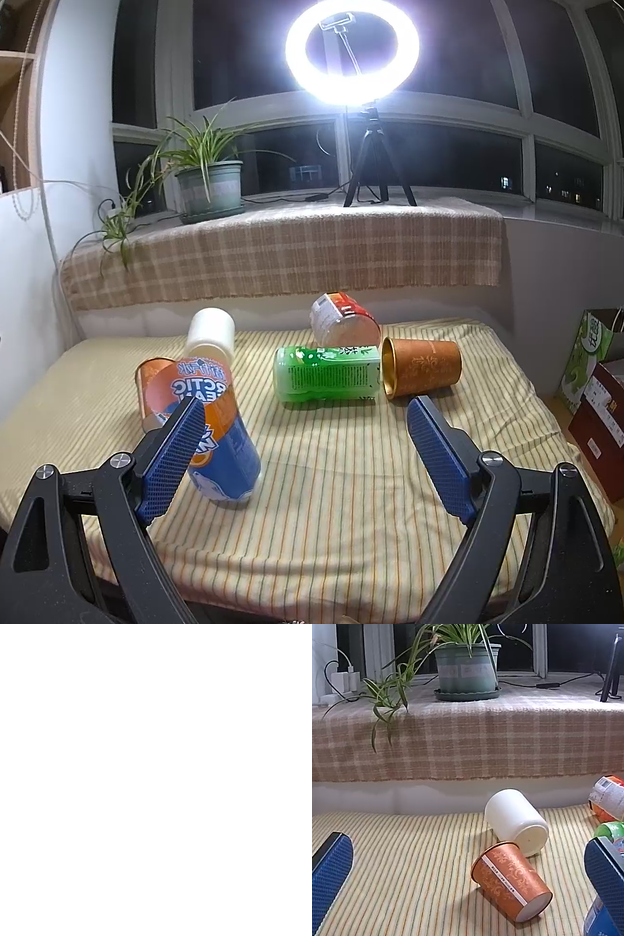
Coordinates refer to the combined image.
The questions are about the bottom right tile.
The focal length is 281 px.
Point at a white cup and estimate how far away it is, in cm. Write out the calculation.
Location: (514, 822)
Opposite edges: (498, 839), (534, 808)
Size in the image = sqrt((534 - 498)**2 + (839 - 808)**2) = 48 px
Real size ~ 6.9 cm
Depth = focal length * real size / size in the image = 281 * 6.9 / 48 = 40.4 cm
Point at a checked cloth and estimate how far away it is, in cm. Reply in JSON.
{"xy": [502, 738], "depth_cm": 49.5}
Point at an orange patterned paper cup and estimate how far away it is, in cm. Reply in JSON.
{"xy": [511, 881], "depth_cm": 28.0}
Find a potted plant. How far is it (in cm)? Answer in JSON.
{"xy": [464, 670], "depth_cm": 54.9}
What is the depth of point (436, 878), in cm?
36.1
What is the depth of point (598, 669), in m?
1.19
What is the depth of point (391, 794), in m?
0.54
